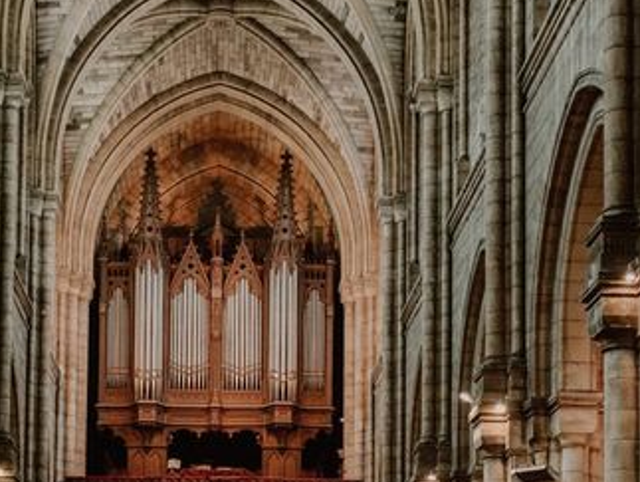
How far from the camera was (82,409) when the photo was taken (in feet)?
182

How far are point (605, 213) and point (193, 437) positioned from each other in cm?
3846

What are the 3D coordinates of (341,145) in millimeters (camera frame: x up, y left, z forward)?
(2327, -533, 53200)

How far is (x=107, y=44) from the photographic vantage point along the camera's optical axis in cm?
4775

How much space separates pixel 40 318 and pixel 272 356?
11946 mm

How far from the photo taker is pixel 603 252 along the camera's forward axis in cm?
1967

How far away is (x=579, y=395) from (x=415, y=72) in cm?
1745

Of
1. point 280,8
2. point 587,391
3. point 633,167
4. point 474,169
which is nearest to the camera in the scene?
point 633,167

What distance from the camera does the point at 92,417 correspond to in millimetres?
56876

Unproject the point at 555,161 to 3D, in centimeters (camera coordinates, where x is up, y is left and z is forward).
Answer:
(91, -271, 2515)

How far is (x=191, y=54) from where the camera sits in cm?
5295

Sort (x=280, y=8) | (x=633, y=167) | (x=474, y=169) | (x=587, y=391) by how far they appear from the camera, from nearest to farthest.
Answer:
(x=633, y=167), (x=587, y=391), (x=474, y=169), (x=280, y=8)

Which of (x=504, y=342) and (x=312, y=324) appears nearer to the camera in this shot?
(x=504, y=342)

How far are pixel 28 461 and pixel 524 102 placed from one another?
18947 mm

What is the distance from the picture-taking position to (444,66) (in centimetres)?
3817

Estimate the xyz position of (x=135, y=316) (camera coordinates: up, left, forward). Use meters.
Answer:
(-1.96, 4.78, 56.29)

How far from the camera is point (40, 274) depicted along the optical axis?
46804mm

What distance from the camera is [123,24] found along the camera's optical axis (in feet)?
154

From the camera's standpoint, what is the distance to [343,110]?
51770 millimetres

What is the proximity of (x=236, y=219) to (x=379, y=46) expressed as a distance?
1581cm

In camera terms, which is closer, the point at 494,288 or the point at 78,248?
the point at 494,288

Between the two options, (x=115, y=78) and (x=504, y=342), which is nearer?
(x=504, y=342)

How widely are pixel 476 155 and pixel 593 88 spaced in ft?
33.5
